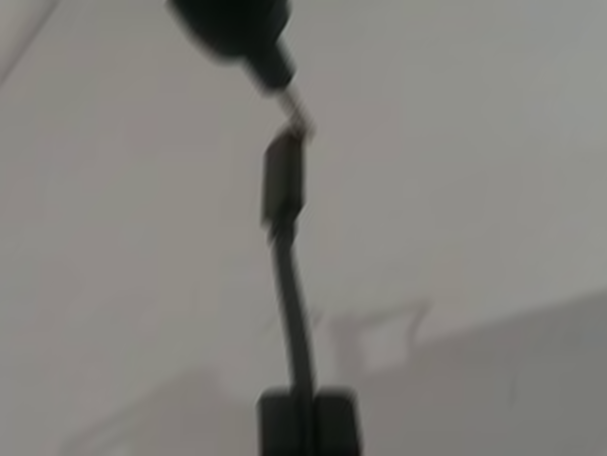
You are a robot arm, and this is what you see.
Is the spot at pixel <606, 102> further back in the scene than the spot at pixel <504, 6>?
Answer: nope
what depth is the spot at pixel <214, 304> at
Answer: 34.0 cm
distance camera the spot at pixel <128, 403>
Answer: 30.5 cm
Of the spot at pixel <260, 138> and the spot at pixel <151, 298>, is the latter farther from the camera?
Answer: nope
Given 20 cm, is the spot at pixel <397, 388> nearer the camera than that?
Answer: nope
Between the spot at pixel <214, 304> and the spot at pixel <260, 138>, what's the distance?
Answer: 12.5 cm
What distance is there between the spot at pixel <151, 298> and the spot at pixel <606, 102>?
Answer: 25.4 cm
